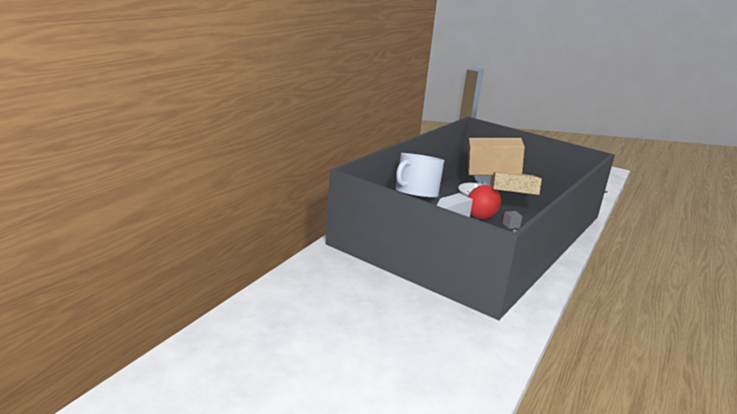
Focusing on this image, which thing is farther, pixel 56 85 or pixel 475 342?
pixel 475 342

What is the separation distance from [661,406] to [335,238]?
1493 millimetres

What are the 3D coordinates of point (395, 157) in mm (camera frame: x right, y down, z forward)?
(61, -114, 1364)

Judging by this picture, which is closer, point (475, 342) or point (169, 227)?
point (475, 342)

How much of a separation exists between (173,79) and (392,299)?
1.858 ft

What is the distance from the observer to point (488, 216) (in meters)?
1.383

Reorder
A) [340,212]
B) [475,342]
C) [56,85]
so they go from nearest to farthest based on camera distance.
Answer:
1. [56,85]
2. [475,342]
3. [340,212]

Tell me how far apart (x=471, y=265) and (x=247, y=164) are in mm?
575

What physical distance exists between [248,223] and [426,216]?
510mm

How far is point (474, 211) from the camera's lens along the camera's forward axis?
1.382 meters

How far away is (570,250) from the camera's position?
132.9 centimetres

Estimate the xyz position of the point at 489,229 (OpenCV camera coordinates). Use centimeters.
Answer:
(20.5, 3.8, 101.0)

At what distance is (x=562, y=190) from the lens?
5.031 ft

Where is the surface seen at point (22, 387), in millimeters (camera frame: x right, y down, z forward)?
(-570, 298, 979)

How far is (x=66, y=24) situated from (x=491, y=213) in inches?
36.66

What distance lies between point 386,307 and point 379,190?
0.723ft

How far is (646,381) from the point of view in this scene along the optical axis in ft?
7.102

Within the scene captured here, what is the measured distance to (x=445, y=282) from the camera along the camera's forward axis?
1.098 metres

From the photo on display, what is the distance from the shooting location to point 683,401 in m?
2.085

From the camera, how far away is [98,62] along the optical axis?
93.6 centimetres

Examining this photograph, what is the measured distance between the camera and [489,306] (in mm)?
1057

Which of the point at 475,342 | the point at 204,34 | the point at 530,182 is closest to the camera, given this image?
the point at 475,342

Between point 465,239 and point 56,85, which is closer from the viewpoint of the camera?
point 56,85
